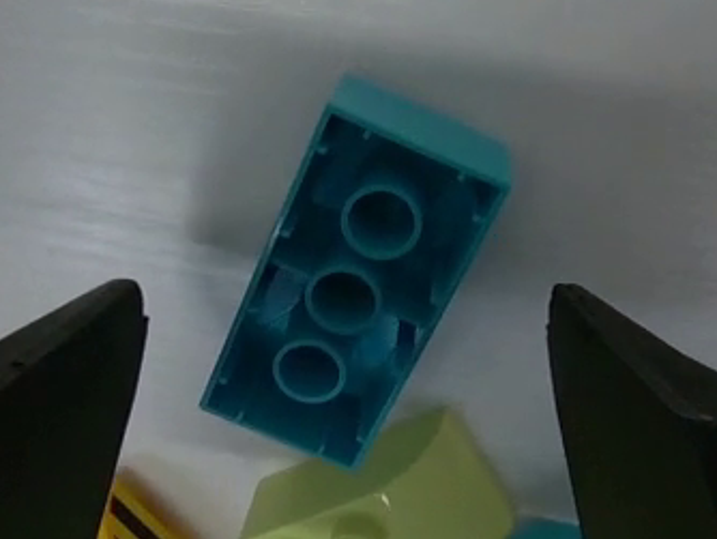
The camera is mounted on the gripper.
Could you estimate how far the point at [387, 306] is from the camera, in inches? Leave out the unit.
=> 5.7
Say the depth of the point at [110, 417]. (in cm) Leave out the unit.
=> 13.4
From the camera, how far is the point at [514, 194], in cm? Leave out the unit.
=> 15.2
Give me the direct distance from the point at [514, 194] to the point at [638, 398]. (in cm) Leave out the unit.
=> 6.2
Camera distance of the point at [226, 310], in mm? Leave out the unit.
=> 172
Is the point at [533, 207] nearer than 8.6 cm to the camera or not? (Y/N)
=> N
